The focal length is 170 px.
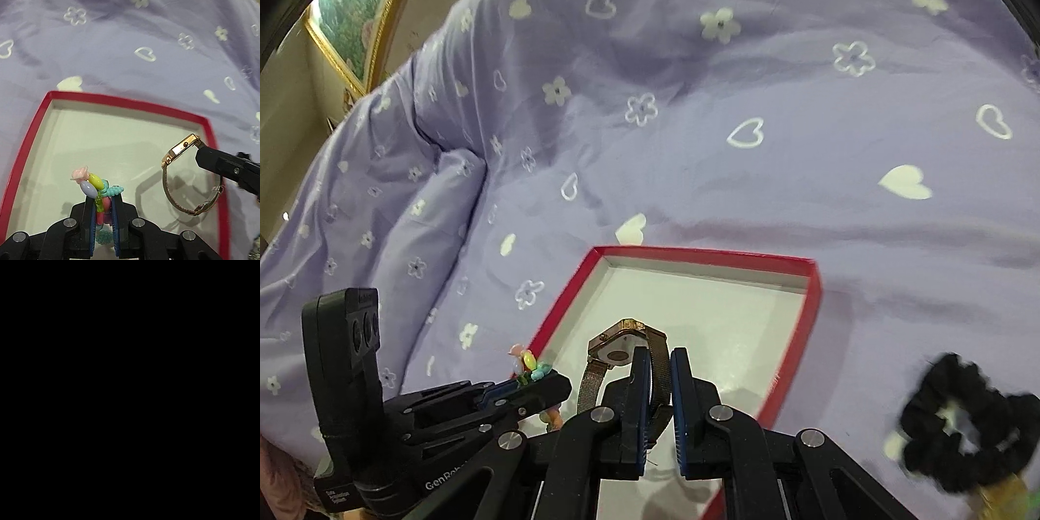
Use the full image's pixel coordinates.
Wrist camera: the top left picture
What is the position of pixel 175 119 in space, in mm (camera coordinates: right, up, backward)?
(61, 16, -217)

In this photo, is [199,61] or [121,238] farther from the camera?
[199,61]

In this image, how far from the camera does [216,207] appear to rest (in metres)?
0.154

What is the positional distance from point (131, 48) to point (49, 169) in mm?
234

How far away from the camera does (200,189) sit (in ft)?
0.581

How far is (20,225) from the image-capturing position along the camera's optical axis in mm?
104

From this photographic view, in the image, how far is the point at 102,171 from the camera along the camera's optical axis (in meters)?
0.162

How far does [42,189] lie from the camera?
13.3 cm

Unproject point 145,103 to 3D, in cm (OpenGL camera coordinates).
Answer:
(1.9, 3.2, -20.2)

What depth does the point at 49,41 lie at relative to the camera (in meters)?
0.216

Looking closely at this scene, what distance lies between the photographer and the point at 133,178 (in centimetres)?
16.5

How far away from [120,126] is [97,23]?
21.1cm

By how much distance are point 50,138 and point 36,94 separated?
6.6cm

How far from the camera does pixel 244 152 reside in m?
0.245

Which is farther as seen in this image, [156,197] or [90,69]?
[90,69]

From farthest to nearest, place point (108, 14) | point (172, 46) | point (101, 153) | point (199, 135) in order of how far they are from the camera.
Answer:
point (172, 46), point (108, 14), point (199, 135), point (101, 153)

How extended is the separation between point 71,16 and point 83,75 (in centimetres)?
13.8
